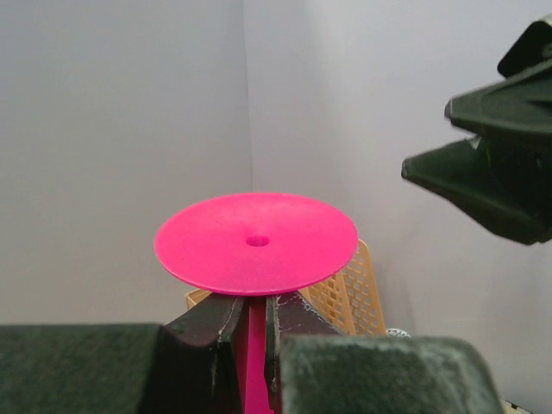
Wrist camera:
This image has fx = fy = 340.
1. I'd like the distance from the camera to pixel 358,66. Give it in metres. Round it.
Maybe 0.65m.
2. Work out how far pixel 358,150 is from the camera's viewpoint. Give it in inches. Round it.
28in.
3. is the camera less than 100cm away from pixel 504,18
Yes
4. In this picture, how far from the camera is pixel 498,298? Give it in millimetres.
About 613mm from the camera.
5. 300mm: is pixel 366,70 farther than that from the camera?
Yes
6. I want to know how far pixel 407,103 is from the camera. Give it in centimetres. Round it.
62cm or so.
